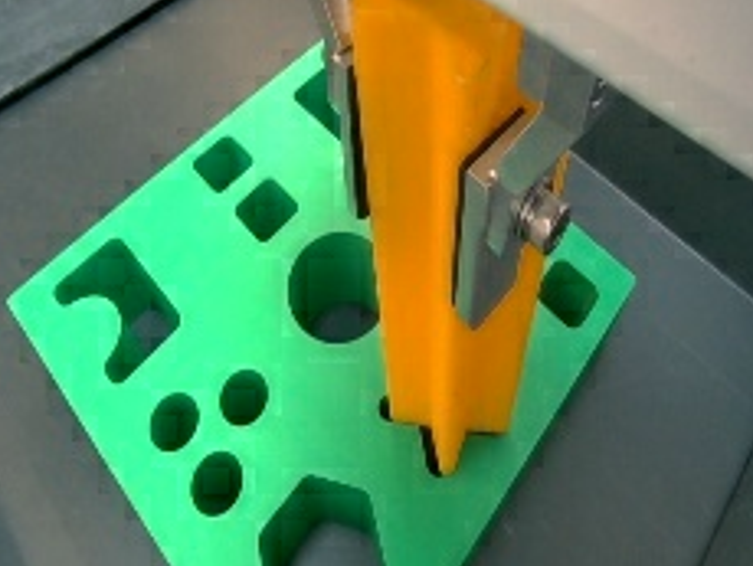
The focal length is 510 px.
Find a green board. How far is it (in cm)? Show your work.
Location: (217, 338)
Endpoints: (76, 245), (486, 525)
Apparent size = √((486 - 76)² + (525 - 245)²) = 496 px
Physical size ≈ 23.4 cm
Depth = focal length × physical size / apparent size = 510 × 23.4 / 496 = 24.1 cm
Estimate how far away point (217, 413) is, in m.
0.23
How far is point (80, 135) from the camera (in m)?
0.37
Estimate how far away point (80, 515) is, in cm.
26.2
